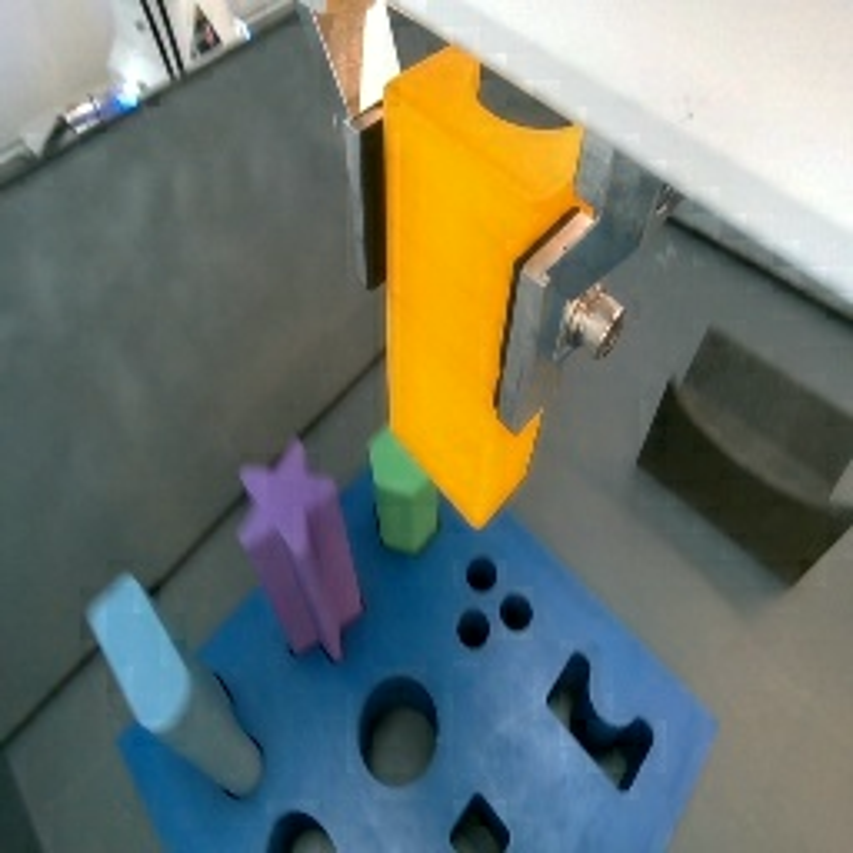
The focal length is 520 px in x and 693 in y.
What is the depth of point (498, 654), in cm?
29.3
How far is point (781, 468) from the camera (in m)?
0.392
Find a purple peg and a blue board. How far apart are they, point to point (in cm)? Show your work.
Purple peg: pixel (294, 534), depth ≈ 21.9 cm
Blue board: pixel (558, 731), depth ≈ 27.4 cm
Difference across the image ≈ 15.2 cm
Depth difference = 27.4 − 21.9 = 5.5 cm
Distance = √(difference across the image² + depth difference²) = √(15.2² + 5.5²) = 16.2 cm
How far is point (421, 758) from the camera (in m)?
0.313
